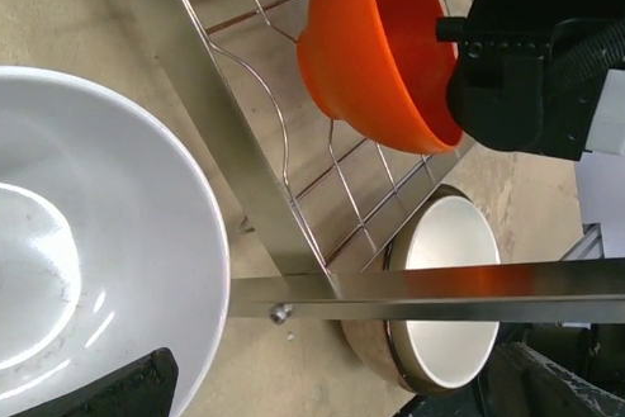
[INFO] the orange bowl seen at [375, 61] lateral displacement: Right by 0.4 inches.
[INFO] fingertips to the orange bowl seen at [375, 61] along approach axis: 4.9 inches.
